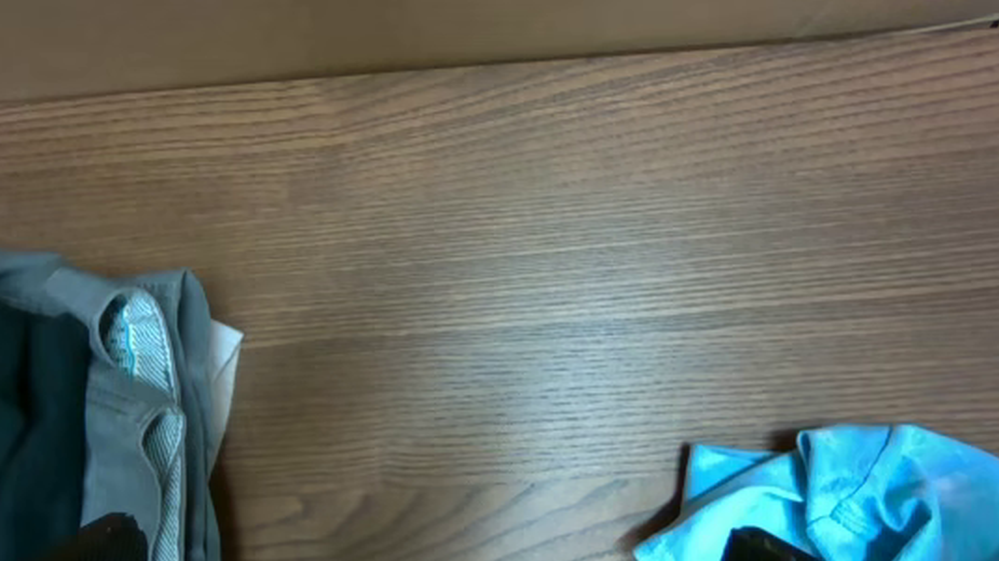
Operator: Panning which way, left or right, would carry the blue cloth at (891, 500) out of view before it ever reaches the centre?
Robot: Left.
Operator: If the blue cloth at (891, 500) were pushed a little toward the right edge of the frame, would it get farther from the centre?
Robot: Yes.
